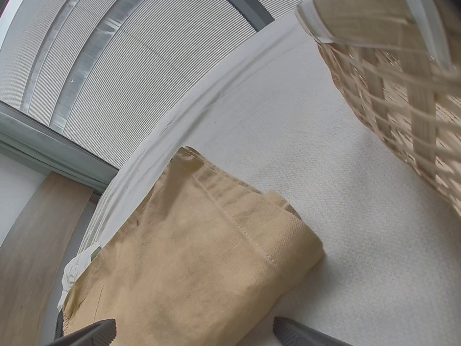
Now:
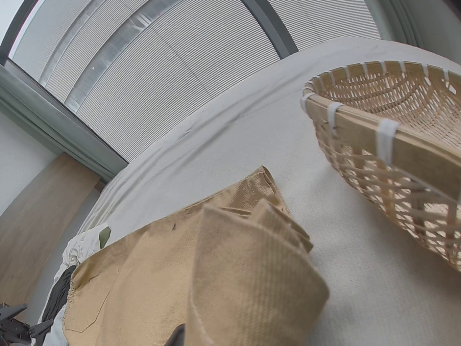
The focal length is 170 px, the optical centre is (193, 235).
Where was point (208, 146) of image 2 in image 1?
[187, 137]
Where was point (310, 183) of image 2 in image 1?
[334, 170]
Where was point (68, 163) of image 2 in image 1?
[58, 182]
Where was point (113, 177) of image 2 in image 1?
[105, 187]
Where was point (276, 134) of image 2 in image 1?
[267, 105]
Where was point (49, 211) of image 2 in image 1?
[47, 234]
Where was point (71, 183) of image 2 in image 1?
[64, 201]
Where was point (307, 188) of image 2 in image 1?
[331, 179]
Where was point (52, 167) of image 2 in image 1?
[43, 189]
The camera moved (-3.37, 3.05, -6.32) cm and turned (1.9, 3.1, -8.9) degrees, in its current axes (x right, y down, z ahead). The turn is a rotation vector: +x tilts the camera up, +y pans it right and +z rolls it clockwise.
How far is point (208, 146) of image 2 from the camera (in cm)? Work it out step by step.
Same point in image 1: (187, 137)
Lens distortion: too large to triangulate
Estimated depth ~ 37.2 cm
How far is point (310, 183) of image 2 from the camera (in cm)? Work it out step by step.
Same point in image 1: (334, 170)
Lens distortion: too large to triangulate
Estimated depth ~ 15.1 cm
